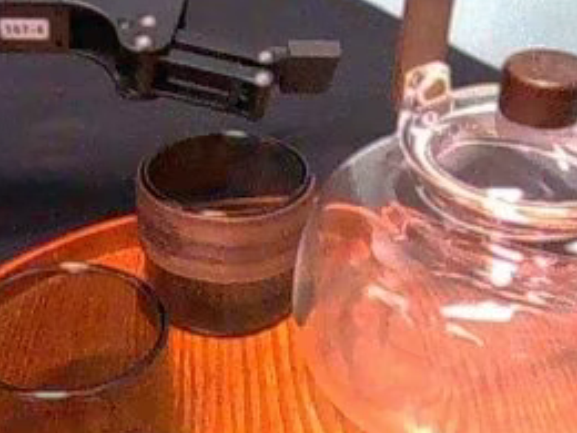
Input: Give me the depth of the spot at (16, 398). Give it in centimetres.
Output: 24.2 centimetres
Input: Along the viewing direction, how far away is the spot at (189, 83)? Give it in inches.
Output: 12.9 inches
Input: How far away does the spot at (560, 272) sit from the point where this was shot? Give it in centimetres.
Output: 27.2 centimetres
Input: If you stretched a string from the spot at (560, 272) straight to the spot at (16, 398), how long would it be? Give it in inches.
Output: 6.4 inches
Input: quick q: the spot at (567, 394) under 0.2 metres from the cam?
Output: no
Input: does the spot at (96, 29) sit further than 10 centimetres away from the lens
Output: yes
